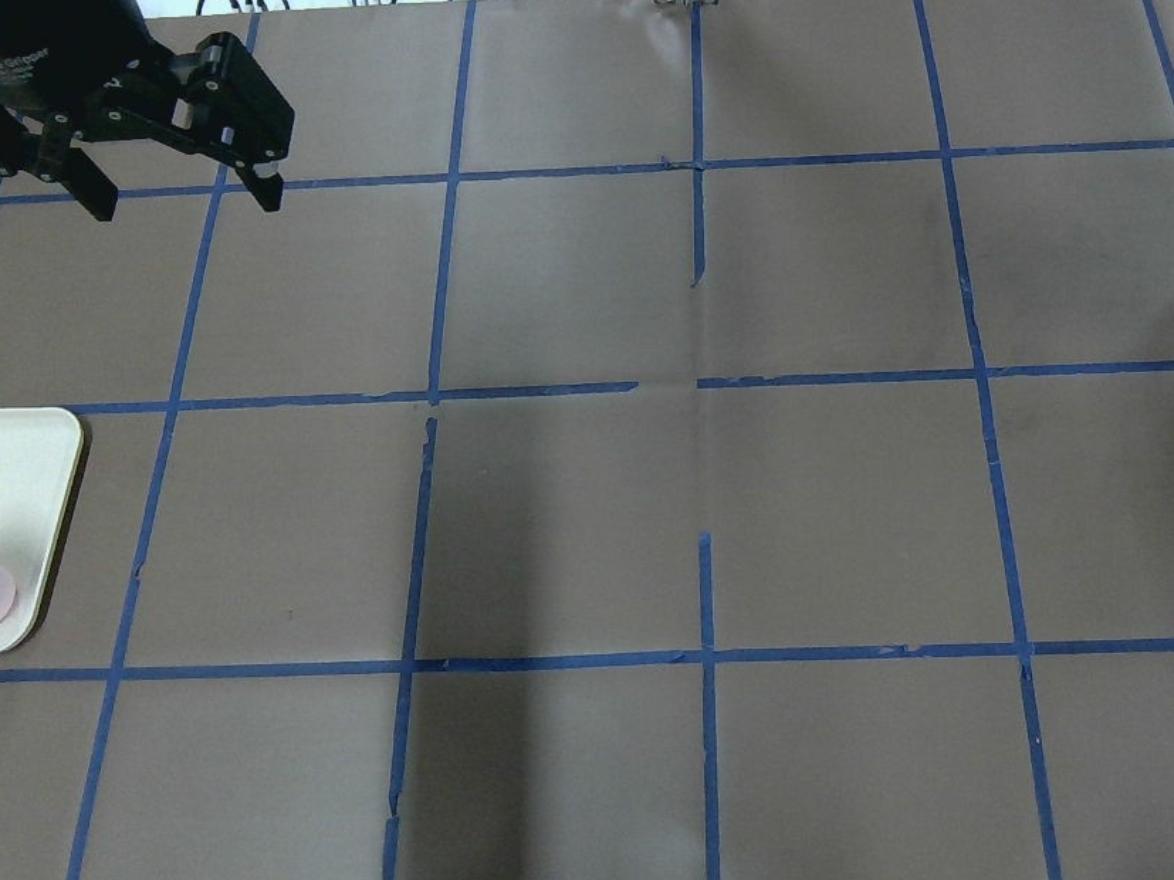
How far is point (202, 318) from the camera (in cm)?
94.3
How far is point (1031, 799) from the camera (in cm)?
73.2
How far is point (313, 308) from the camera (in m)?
0.94
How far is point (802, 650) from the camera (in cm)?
78.1
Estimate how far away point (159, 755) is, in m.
0.77
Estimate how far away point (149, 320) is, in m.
0.94
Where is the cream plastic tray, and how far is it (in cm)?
(9, 473), 87.8 cm
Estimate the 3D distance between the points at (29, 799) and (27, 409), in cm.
34.1
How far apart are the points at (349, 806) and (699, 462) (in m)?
0.38
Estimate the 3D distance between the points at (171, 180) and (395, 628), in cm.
54.1
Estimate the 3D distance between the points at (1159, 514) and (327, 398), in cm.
72.3
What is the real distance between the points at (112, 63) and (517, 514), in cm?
49.7
